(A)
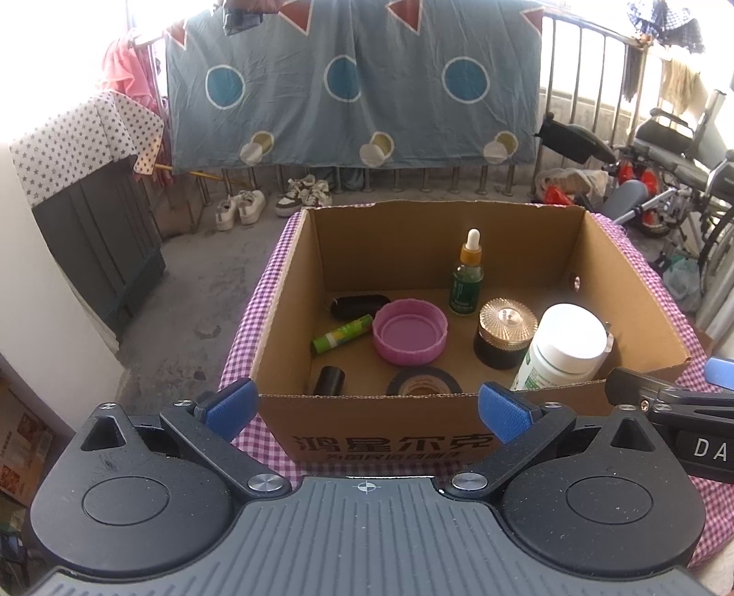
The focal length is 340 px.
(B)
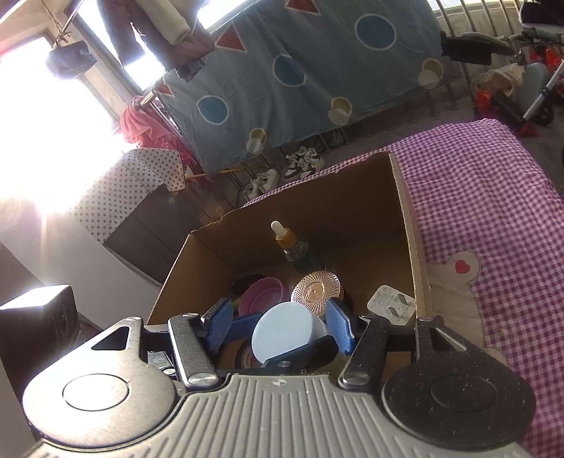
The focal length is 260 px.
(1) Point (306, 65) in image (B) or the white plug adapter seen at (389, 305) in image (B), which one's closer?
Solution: That would be the white plug adapter seen at (389, 305) in image (B).
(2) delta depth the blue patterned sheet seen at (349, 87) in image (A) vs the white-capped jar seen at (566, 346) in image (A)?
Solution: The gap is 104.4 centimetres.
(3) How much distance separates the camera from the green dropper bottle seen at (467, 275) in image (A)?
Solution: The depth is 32.4 centimetres.
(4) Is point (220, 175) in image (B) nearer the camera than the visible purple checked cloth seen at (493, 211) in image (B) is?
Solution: No.
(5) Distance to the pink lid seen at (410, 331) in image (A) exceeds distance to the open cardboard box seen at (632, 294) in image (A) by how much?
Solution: Close to 9.4 centimetres.
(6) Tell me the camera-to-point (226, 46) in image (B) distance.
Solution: The camera is 113.9 centimetres from point (226, 46) in image (B).
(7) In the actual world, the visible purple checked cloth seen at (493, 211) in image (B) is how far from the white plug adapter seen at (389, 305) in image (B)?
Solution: Roughly 18.2 centimetres.
